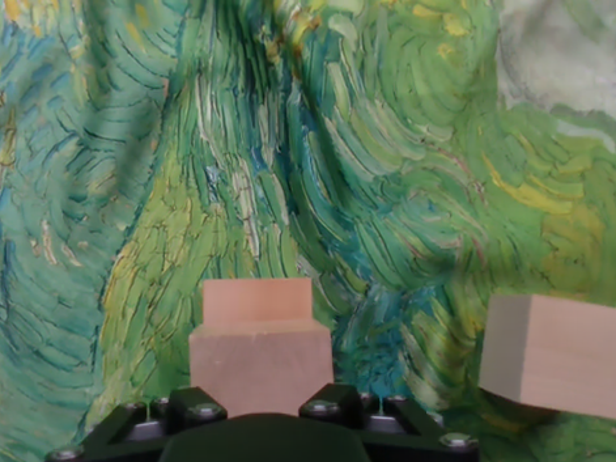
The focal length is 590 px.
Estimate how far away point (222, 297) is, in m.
0.31
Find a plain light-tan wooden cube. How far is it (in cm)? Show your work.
Location: (561, 342)
Endpoints: (552, 409), (568, 300)
Size in pixels = √((568 − 552)² + (409 − 300)²) = 110 px
Actual size ≈ 5.8 cm
Depth = focal length × actual size / size in pixels = 590 × 5.8 / 110 = 31.1 cm
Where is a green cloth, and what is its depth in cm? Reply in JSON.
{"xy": [188, 142], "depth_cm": 37.6}
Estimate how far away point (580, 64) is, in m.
0.39
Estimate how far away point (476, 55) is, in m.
0.39
